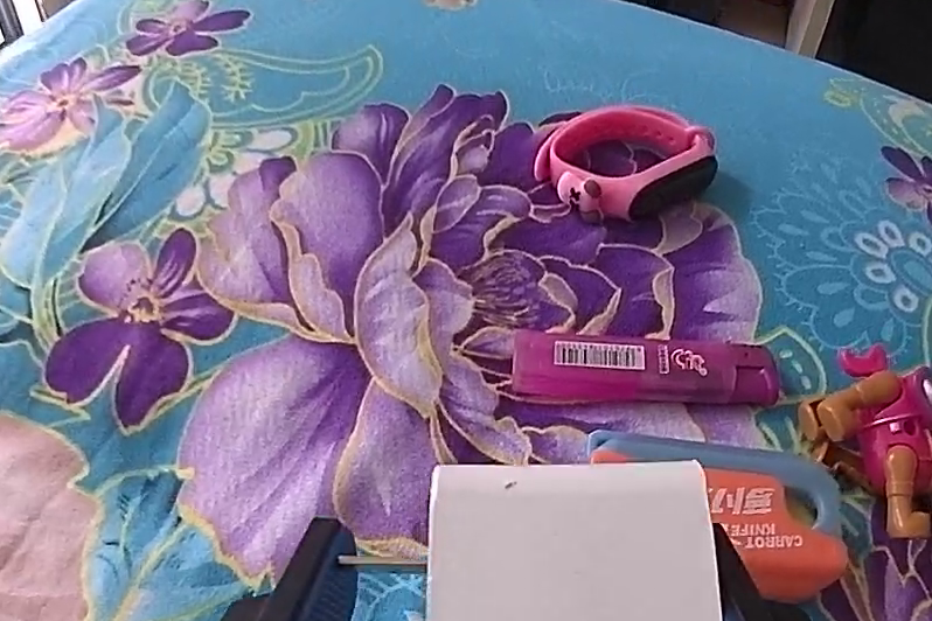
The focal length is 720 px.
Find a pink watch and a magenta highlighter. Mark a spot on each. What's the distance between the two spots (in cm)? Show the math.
Pink watch: at (686, 168), depth ≈ 24.9 cm
Magenta highlighter: at (556, 369), depth ≈ 20.7 cm
Offset in the image plane ≈ 8.7 cm
Depth offset = 24.9 - 20.7 = 4.2 cm
Straight-line distance = sqrt(offset in the image plane^2 + depth offset^2) = sqrt(8.7^2 + 4.2^2) = 9.7 cm
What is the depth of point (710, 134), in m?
0.260
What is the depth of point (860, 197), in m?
0.264
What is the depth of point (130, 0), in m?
0.348
